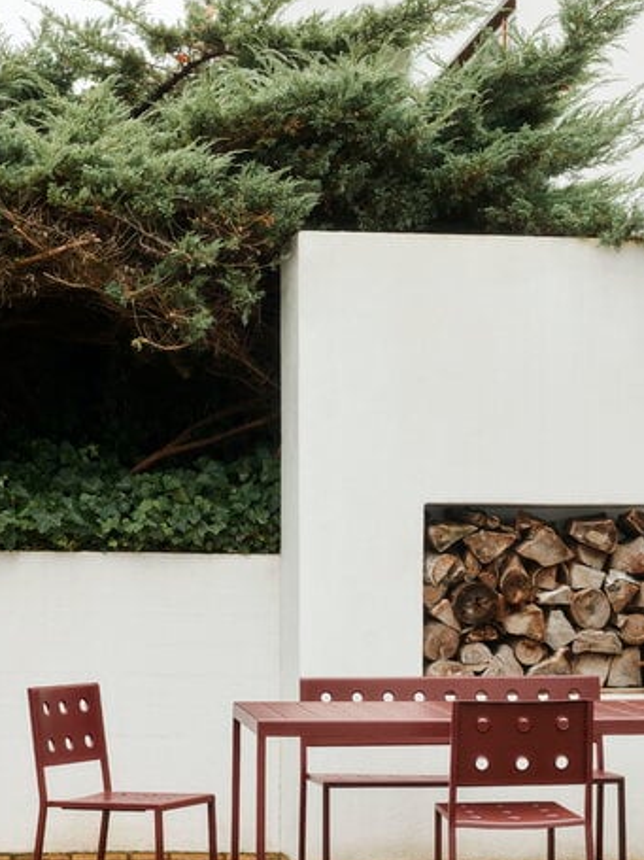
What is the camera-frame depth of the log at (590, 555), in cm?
954.7
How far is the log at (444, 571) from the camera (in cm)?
938.3
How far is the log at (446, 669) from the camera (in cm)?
935.9
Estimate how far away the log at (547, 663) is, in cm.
948.4
